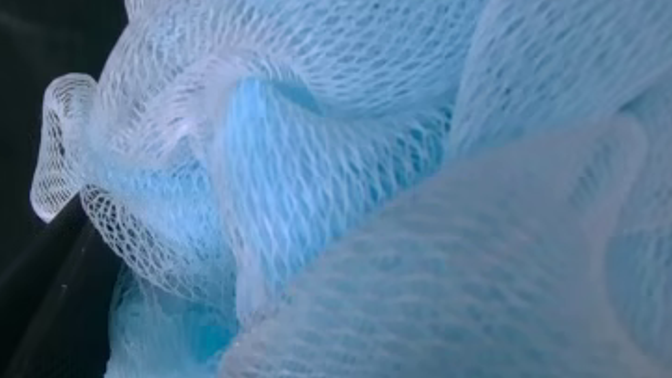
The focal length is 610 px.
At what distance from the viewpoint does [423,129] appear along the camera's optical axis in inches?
3.06

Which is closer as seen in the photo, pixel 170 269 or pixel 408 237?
pixel 408 237

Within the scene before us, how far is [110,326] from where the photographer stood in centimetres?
10.0

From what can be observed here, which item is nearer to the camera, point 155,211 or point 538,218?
point 538,218

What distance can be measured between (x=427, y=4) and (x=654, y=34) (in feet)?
0.085

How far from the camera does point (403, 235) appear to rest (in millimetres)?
70

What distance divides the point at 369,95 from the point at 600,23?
28 mm

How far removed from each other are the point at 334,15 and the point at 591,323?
0.048 meters

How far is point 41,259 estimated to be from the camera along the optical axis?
0.089m

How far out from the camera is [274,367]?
74 millimetres

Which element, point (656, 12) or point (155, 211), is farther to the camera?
point (155, 211)

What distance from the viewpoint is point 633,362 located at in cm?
7.1

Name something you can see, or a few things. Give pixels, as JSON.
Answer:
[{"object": "puff", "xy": [477, 198]}]

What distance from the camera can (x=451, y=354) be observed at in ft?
0.230

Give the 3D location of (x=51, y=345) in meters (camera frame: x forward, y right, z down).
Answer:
(0.080, -0.039, 0.021)

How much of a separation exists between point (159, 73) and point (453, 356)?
0.053m

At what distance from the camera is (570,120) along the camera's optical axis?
0.237 ft

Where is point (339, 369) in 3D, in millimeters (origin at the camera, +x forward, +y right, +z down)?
(72, 0, 22)
